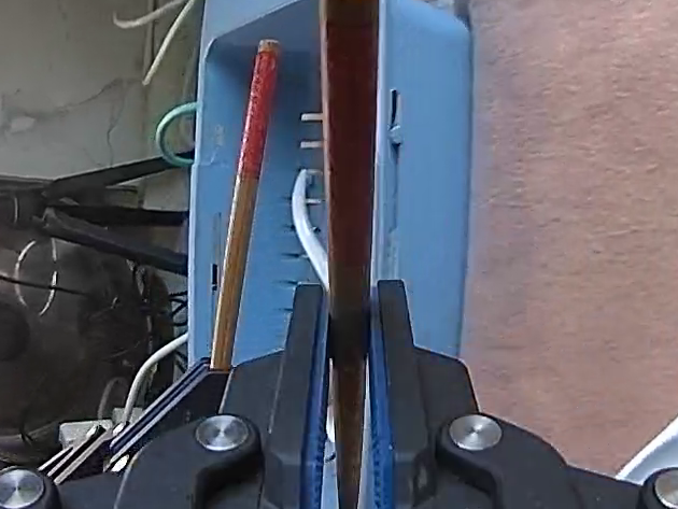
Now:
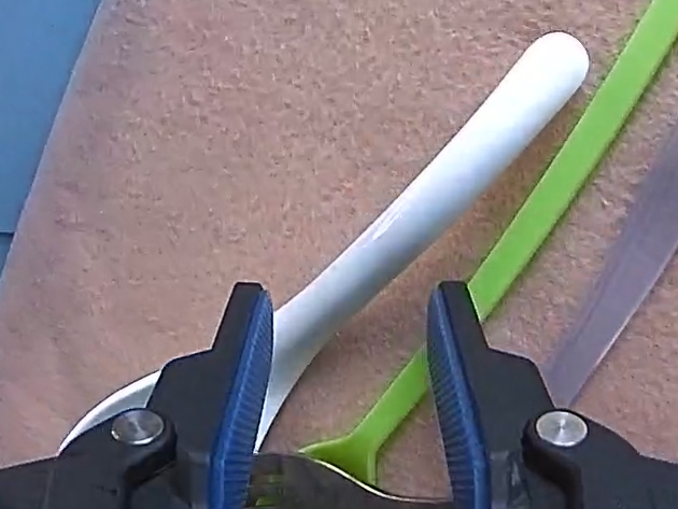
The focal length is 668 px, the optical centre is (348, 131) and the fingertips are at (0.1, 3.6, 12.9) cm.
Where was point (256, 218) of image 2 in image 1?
out of view
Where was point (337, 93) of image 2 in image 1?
out of view
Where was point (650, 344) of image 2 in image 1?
out of view
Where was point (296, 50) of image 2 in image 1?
[665, 189]
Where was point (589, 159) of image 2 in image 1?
out of view
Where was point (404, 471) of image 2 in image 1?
out of view
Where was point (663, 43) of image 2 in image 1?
out of view
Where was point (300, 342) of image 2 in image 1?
out of view
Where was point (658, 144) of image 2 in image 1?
out of view
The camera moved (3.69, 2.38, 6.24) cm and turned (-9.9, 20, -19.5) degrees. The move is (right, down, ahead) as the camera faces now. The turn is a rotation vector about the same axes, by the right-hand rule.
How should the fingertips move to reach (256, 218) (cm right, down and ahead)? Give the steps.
Same point in image 1: out of view, so can't triangulate
Depth by eye: about 15.9 cm
Right of the camera = (x - centre x) * depth / focal length = (256 - 348) * 15.9 / 668 = -2.2 cm
Down from the camera = (y - centre y) * depth / focal length = (218 - 131) * 15.9 / 668 = 2.1 cm
Offset = (right, down, depth) - fingertips = (-2.2, 2.1, 15.9) - (0.1, 3.6, 12.9) = (-2.3, -1.5, 3.0) cm
Would the fingertips close on that exact spot? no
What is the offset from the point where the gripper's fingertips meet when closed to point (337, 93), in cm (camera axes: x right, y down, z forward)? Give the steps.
Same point in image 1: out of view, so can't triangulate
Depth by eye: about 15.5 cm
Right of the camera = (x - centre x) * depth / focal length = (337 - 348) * 15.5 / 668 = -0.3 cm
Down from the camera = (y - centre y) * depth / focal length = (93 - 131) * 15.5 / 668 = -0.9 cm
Offset = (right, down, depth) - fingertips = (-0.3, -0.9, 15.5) - (0.1, 3.6, 12.9) = (-0.4, -4.5, 2.6) cm
Would the fingertips close on that exact spot? no
